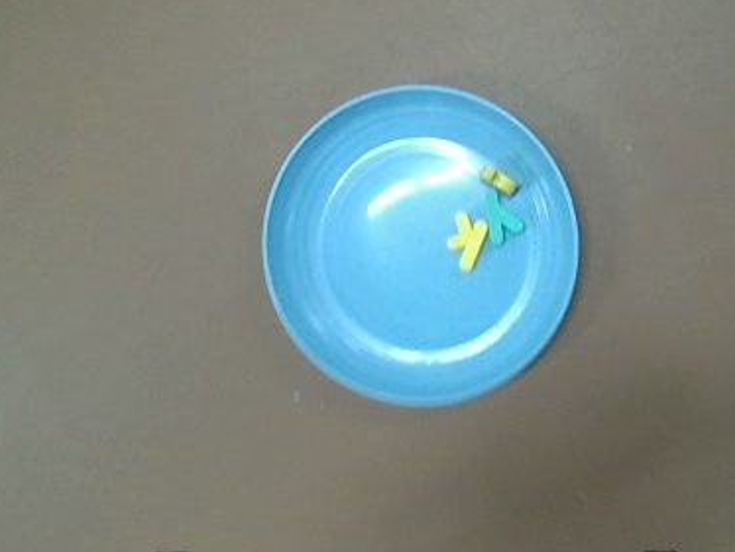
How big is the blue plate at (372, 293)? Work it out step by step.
True span ≈ 19.9 cm
Edge pixels: (421, 87), (421, 403)
Span in pixels = 403 − 87 = 316 px
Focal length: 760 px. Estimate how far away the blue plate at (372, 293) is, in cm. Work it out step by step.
Depth = focal length × true span ÷ span in pixels = 760 × 19.9 ÷ 316 = 47.9 cm
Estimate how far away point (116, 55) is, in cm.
50.4
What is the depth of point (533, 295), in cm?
48.5
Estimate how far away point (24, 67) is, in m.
0.511
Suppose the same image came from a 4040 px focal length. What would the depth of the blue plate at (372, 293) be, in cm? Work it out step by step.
Depth = focal length × true span ÷ span in pixels = 4040 × 19.9 ÷ 316 = 254.4 cm
